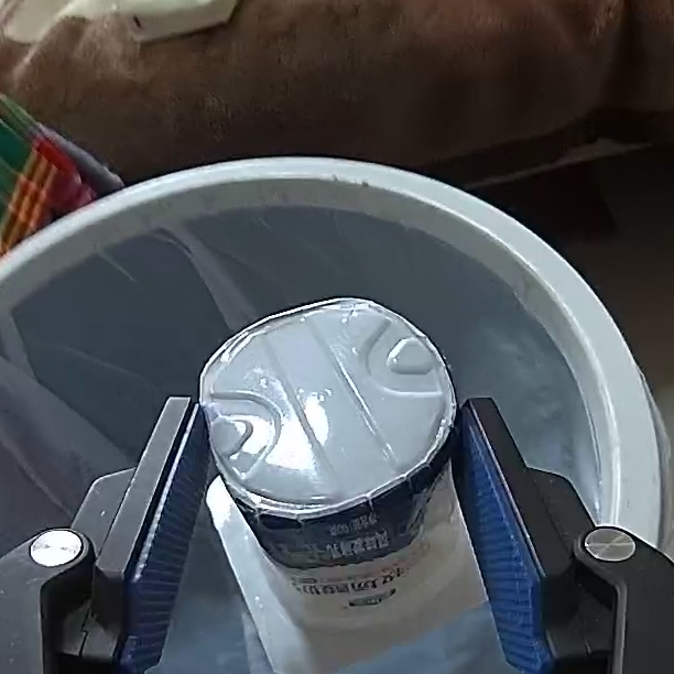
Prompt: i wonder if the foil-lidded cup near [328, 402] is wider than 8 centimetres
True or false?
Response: False.

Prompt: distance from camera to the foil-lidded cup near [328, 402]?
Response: I'd say 113 millimetres.

